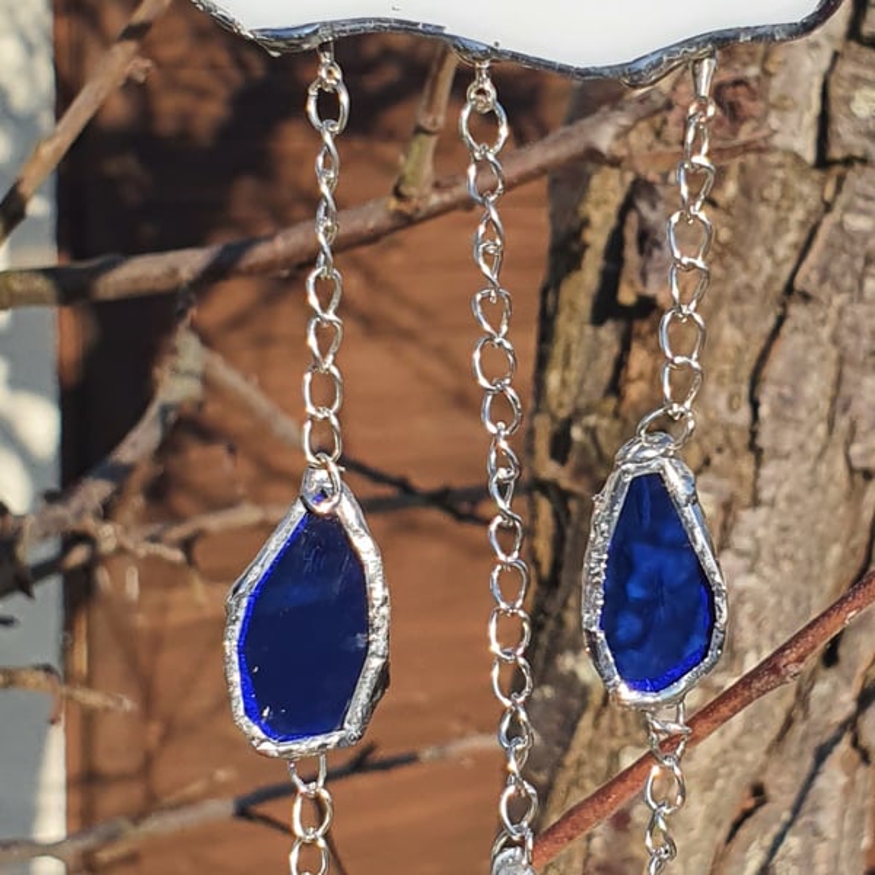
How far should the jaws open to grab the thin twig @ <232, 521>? 0.4 centimetres
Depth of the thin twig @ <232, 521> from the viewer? 32.5 centimetres
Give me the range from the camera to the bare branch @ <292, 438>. 31.7 centimetres
